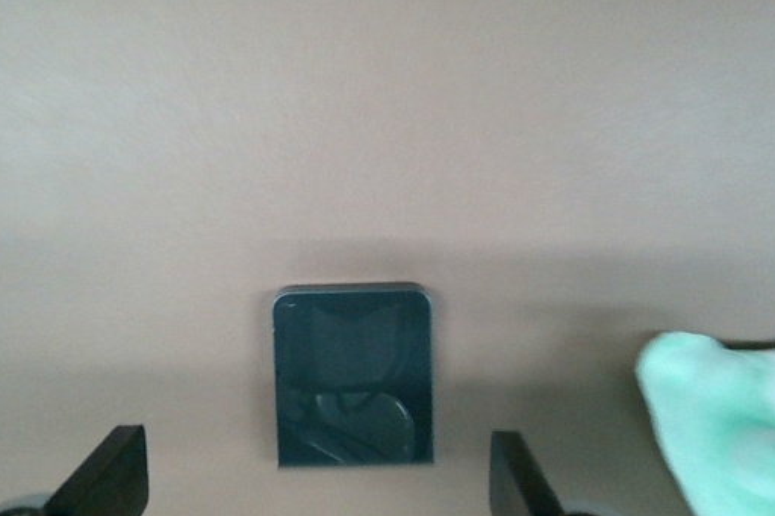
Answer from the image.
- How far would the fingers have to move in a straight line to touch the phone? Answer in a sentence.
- The fingertips are 11.4cm from the phone.
